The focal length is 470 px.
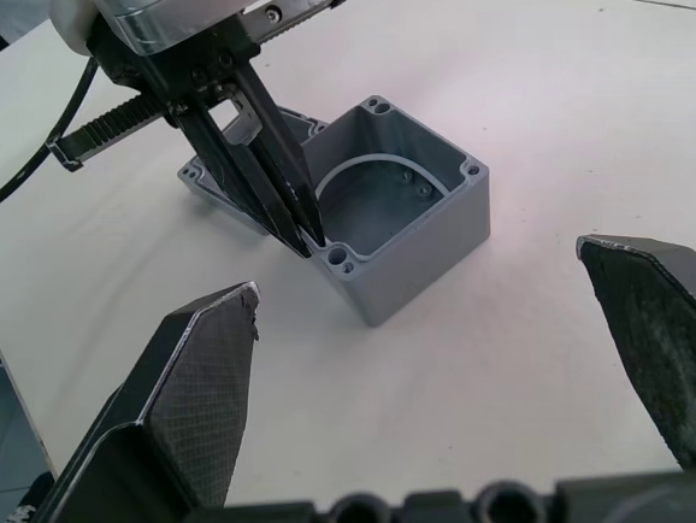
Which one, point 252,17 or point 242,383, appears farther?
point 252,17

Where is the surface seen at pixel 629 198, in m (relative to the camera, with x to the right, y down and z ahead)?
(0.126, -0.028, 0.205)

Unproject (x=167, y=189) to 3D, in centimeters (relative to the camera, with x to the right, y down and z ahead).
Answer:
(-10.7, -4.3, 28.3)

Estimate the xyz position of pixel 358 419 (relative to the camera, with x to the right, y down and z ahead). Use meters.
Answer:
(0.004, 0.059, 0.176)

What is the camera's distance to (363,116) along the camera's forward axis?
0.705 ft

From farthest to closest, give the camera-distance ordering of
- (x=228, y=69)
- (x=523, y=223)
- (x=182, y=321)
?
(x=523, y=223) → (x=228, y=69) → (x=182, y=321)

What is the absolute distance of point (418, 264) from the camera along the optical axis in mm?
187

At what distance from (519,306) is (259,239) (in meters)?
0.130

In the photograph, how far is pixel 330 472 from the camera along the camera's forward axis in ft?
0.546

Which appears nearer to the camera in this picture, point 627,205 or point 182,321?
point 182,321

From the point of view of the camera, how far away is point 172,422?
0.213 ft

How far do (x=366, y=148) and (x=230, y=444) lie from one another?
175 mm

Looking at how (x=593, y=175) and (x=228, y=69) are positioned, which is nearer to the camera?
(x=228, y=69)

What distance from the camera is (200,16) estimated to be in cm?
12.5

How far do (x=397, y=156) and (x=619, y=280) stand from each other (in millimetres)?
147

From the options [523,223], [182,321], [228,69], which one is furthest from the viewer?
[523,223]

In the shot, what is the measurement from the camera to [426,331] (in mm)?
191

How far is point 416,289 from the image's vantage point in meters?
0.197

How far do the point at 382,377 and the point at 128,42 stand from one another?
13.9 centimetres

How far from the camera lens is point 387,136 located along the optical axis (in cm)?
21.7

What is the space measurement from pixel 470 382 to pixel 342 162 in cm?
11.7

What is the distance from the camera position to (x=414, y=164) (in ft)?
0.691

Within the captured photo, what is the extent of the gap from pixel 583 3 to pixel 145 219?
1.007 feet
